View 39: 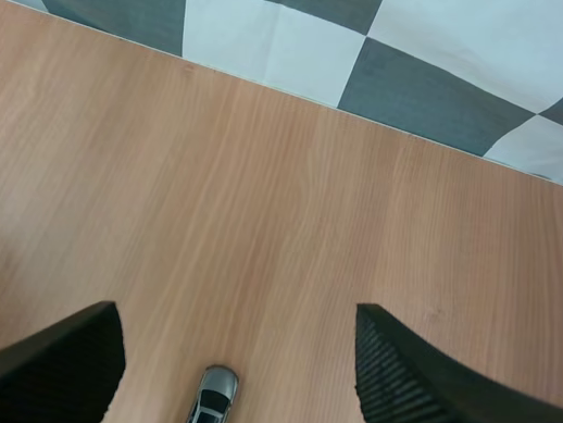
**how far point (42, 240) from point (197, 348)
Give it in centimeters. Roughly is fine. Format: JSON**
{"estimate_cm": 15}

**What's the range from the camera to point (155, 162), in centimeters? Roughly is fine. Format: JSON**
{"estimate_cm": 36}

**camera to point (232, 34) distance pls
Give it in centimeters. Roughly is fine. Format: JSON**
{"estimate_cm": 37}

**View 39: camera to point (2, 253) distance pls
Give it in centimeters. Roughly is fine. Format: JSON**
{"estimate_cm": 32}

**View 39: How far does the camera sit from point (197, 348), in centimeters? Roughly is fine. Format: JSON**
{"estimate_cm": 32}

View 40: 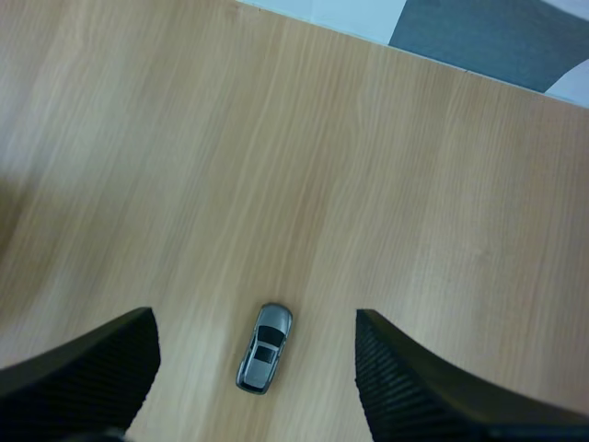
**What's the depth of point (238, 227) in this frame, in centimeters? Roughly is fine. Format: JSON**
{"estimate_cm": 30}

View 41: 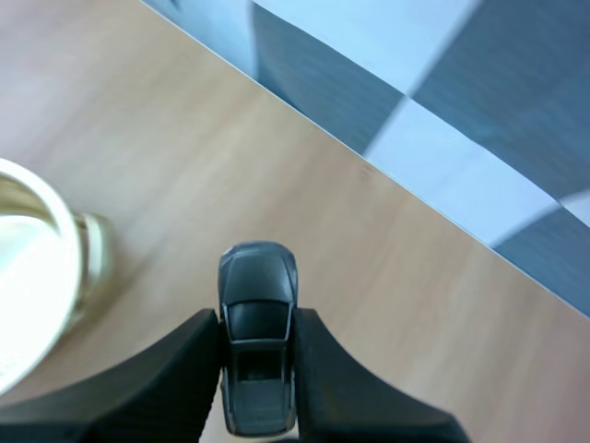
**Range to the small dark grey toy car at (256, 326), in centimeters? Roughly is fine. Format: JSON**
{"estimate_cm": 11}

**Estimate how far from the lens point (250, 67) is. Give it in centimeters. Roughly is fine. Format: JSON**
{"estimate_cm": 37}

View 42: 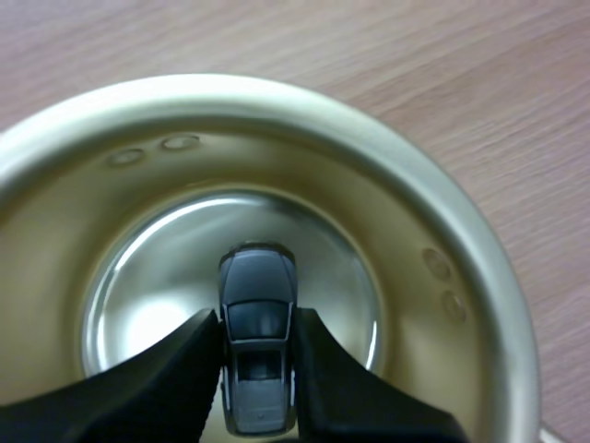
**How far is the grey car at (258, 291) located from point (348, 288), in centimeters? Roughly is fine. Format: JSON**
{"estimate_cm": 6}

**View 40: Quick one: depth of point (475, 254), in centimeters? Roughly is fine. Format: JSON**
{"estimate_cm": 31}

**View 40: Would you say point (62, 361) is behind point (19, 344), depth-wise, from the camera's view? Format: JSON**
{"estimate": false}

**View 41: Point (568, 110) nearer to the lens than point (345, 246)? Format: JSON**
{"estimate": true}

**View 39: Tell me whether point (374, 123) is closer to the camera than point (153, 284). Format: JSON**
{"estimate": false}

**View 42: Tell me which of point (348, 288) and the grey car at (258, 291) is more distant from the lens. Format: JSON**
{"estimate": "point (348, 288)"}

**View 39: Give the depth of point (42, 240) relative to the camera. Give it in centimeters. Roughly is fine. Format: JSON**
{"estimate_cm": 33}

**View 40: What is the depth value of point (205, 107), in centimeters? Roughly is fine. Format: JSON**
{"estimate_cm": 31}

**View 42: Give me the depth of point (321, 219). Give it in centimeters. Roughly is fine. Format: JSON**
{"estimate_cm": 15}

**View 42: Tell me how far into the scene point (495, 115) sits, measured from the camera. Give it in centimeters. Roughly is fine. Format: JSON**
{"estimate_cm": 16}

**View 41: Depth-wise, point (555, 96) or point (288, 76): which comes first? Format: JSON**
{"estimate": "point (555, 96)"}

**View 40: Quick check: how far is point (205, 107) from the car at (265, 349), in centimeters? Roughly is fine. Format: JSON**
{"estimate_cm": 21}

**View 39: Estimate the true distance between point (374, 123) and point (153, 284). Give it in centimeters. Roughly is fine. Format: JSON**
{"estimate_cm": 25}

